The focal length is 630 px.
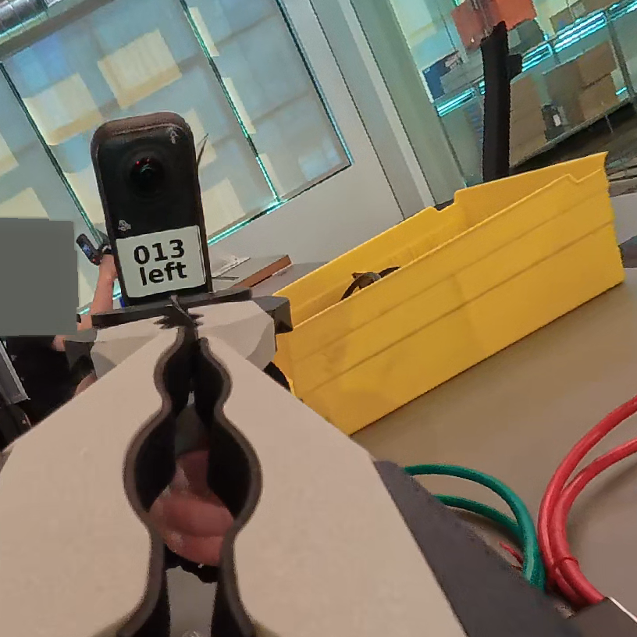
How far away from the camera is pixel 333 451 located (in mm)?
97

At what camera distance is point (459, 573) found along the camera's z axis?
79mm

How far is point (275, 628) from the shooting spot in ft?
0.217

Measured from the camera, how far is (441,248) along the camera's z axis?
1.660 feet

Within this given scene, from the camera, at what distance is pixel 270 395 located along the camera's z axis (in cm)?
10.9

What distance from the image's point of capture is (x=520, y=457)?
0.383 meters

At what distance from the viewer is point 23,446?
8.7cm
